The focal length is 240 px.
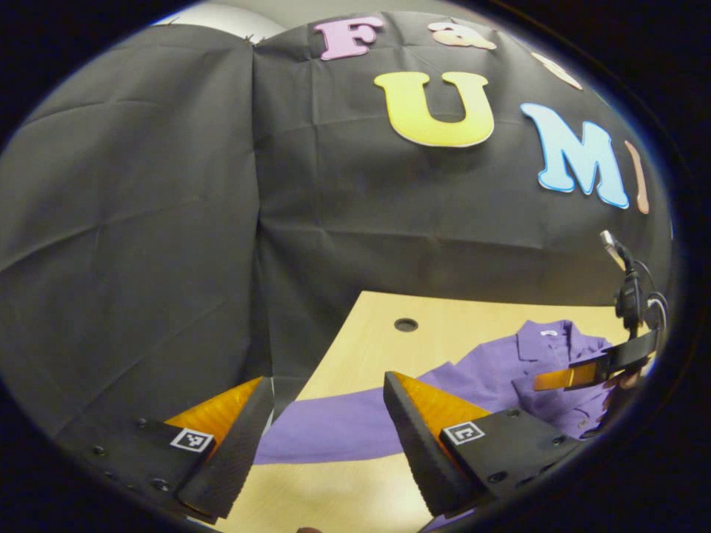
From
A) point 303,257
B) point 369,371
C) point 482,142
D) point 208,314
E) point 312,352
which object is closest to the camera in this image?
point 369,371

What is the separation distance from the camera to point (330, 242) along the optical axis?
0.762 metres

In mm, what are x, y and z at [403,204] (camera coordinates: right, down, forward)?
(142, -201, 649)

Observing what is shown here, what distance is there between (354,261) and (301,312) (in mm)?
341

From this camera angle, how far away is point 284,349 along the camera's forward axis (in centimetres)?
97.8

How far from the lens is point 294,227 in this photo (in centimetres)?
78.7

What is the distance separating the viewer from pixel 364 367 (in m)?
0.411

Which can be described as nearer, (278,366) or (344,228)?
(344,228)

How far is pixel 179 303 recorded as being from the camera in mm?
511

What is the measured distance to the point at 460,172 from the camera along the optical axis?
1.848 feet

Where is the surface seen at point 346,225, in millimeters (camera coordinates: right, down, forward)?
(-25, -146, 725)

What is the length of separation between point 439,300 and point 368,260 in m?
0.261

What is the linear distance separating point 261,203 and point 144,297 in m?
0.560

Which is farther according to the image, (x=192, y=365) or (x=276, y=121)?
(x=276, y=121)

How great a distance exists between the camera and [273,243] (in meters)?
0.834

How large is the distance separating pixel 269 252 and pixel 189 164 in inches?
18.81

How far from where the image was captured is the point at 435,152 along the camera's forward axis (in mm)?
568

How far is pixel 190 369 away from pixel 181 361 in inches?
2.05

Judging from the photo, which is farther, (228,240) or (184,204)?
(228,240)

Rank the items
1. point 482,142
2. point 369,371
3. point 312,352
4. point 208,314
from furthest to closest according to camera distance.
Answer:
point 312,352
point 208,314
point 482,142
point 369,371

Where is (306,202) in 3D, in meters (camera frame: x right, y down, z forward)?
(-0.159, -0.243, 0.742)

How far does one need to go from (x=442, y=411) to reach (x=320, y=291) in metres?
0.771

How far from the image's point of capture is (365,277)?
30.02 inches
